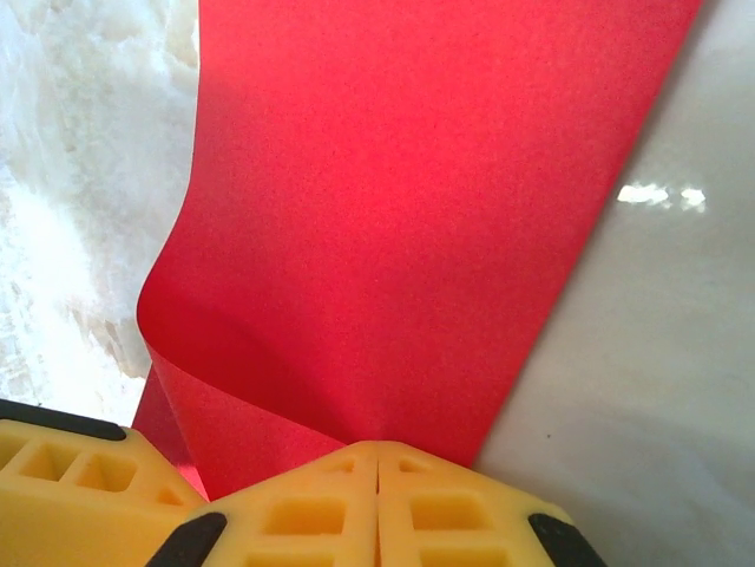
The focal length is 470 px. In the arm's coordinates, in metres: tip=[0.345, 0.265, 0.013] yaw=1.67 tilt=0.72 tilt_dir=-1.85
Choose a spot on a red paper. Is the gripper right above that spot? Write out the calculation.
Red paper: at (407, 162)
Spot straight below the gripper: (389, 458)
Offset right in the image ~ 0.007 m
Offset up in the image ~ 0.058 m
Image right, in the arm's axes = (cos(yaw), sin(yaw)) = (cos(1.67), sin(1.67)) = (-0.099, 0.995)
Image up, in the arm's axes = (-sin(yaw), cos(yaw)) = (-0.995, -0.099)
Move = offset right * image right + offset up * image up = 0.007 * (-0.099, 0.995) + 0.058 * (-0.995, -0.099) = (-0.058, 0.001) m
New position = tip + move = (0.345, 0.265) + (-0.058, 0.001) = (0.287, 0.266) m
Length of the move = sqrt((-0.058)**2 + 0.001**2) = 0.058 m
Lined up (within 0.02 m)? 0.058 >= 0.02, so no
